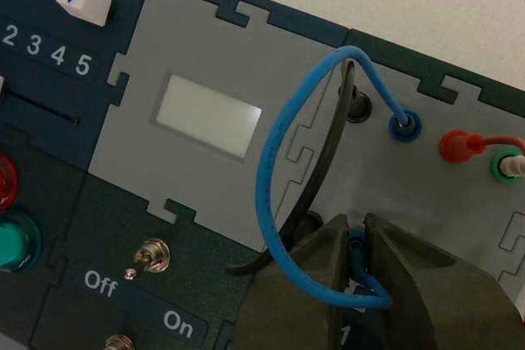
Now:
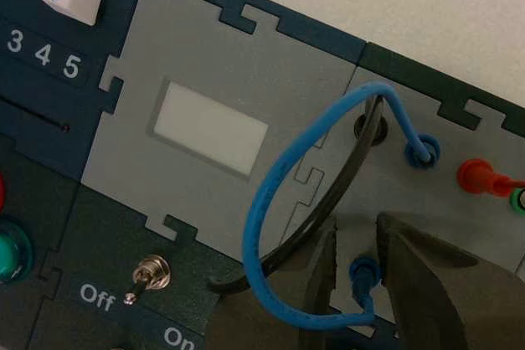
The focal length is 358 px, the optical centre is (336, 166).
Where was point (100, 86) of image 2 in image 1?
[108, 81]
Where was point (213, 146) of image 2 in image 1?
[210, 132]
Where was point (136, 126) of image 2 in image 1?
[140, 116]
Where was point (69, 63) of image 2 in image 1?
[81, 61]
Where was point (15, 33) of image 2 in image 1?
[34, 38]
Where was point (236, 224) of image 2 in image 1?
[232, 205]
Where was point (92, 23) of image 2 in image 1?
[103, 24]
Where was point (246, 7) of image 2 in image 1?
[240, 4]
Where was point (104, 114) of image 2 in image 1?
[111, 107]
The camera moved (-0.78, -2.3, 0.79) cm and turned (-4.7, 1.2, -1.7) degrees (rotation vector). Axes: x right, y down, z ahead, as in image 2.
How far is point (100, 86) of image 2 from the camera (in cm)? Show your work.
Match in image 1: (108, 81)
Lens distortion: small
Corrected for the turn = (108, 81) rotated by (4.7, -1.2, 1.7) degrees = (95, 41)
Parallax in y = 41 - 86 = -45 px
Pixels from centre = 41 - 166 = -125 px
Depth = (focal length × move down - pixels from centre × move ahead) / parallax = (358 × (-2.3) - (-125) × 0.79) / (-45) = (-823.4 - (-98.75)) / (-45) = -724.65 / (-45) = 16.1 cm
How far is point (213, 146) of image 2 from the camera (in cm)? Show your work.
Match in image 1: (210, 132)
Lens distortion: small
Corrected for the turn = (210, 132) rotated by (4.7, -1.2, 1.7) degrees = (201, 98)
Parallax in y = 98 - 146 = -48 px
Pixels from centre = 98 - 166 = -68 px
Depth = (focal length × move down - pixels from centre × move ahead) / parallax = (358 × (-2.3) - (-68) × 0.79) / (-48) = (-823.4 - (-53.72)) / (-48) = -769.68 / (-48) = 16.0 cm
